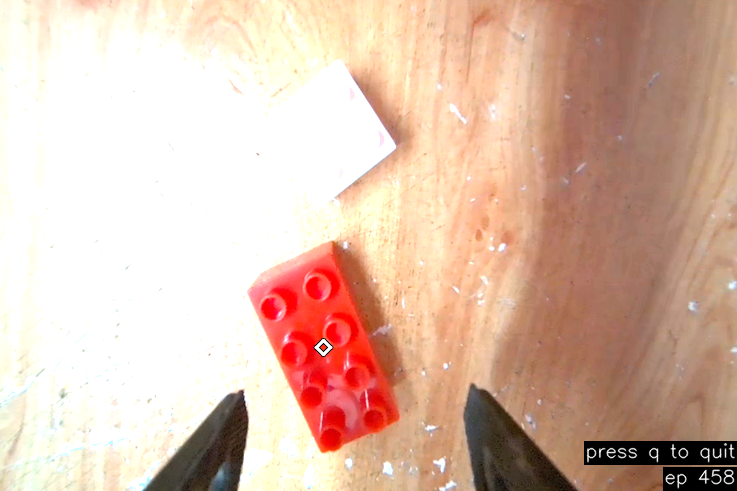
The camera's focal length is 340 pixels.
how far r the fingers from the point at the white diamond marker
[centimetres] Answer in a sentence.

I'd put it at 2.7 cm.

